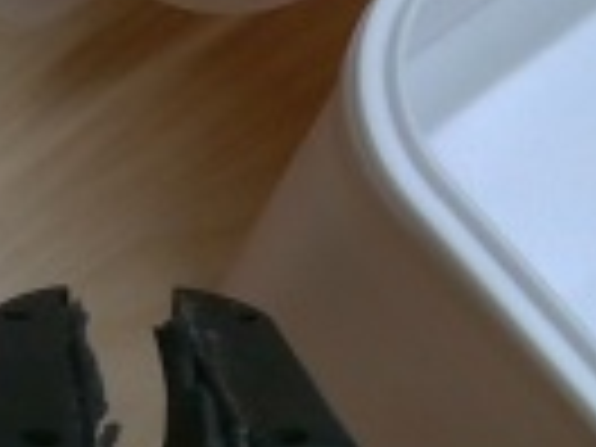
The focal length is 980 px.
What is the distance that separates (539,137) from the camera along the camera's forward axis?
17.2cm

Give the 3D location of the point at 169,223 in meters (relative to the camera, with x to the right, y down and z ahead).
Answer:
(-0.034, 0.000, 0.261)

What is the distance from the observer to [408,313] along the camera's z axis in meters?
0.147

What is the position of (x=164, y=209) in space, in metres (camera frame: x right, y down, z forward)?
(-0.035, -0.004, 0.262)

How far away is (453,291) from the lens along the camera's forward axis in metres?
0.133

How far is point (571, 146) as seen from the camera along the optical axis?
0.567 ft

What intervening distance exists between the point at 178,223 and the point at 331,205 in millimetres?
119

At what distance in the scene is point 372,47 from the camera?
0.137 meters

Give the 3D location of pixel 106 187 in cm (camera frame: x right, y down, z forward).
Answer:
(-5.1, -1.0, 26.0)

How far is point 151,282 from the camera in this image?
0.834ft

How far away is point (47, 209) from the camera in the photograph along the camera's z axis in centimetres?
25.3

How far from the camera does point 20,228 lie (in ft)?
0.819

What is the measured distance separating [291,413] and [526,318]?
5.1 centimetres

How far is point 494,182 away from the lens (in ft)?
0.547
